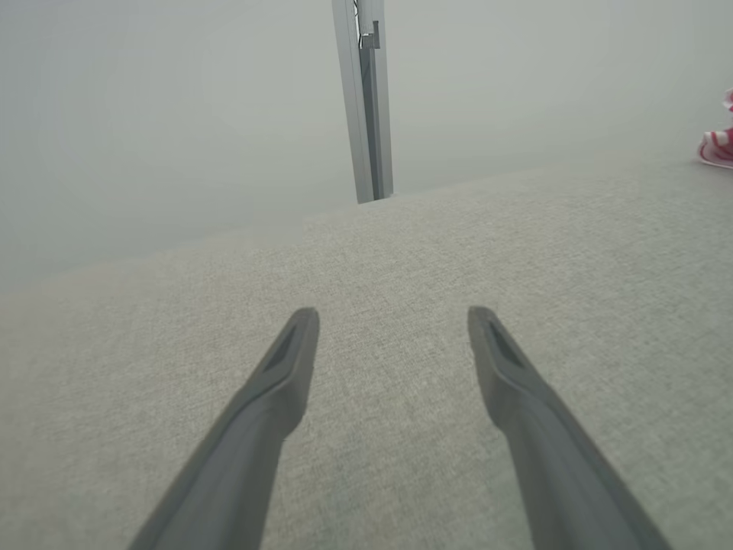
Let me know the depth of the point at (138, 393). The camera sees the point at (138, 393) at a depth of 0.160 m.
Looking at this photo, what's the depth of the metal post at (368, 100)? The distance between the lens and the metal post at (368, 100) is 0.596 m.
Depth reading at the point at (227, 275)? The distance between the lens and the point at (227, 275) is 0.241 m.
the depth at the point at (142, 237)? The camera sees the point at (142, 237) at a depth of 0.589 m.
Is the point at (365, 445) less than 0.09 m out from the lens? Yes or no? no
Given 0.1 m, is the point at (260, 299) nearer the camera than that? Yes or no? no
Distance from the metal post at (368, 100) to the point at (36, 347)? The distance from the point at (36, 347) to the metal post at (368, 100) is 0.532 m.
